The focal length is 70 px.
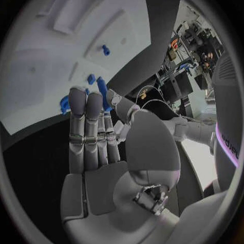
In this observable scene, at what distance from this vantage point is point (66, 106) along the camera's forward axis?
0.188 m

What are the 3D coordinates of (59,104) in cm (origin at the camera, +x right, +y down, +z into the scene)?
(-21.3, -4.9, 17.7)

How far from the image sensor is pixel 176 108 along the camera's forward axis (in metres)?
1.762

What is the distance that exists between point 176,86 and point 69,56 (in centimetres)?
125.2

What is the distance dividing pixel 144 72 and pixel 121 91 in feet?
0.686

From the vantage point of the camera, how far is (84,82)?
0.185 m

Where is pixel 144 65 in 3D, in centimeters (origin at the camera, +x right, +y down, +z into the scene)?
(11.8, -23.9, 31.0)

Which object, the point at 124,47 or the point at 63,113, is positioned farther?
the point at 63,113

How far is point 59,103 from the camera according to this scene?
17.3 centimetres

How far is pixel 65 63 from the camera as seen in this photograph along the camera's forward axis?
9.1 centimetres

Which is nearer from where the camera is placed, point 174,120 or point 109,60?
point 109,60

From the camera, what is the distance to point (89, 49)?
0.102m

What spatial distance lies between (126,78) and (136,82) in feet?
0.628

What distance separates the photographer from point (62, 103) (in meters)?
0.172

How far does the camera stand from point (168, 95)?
39.83 inches

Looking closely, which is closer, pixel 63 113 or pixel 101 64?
pixel 101 64

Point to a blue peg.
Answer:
(103, 92)

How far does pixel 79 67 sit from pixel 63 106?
0.131 m
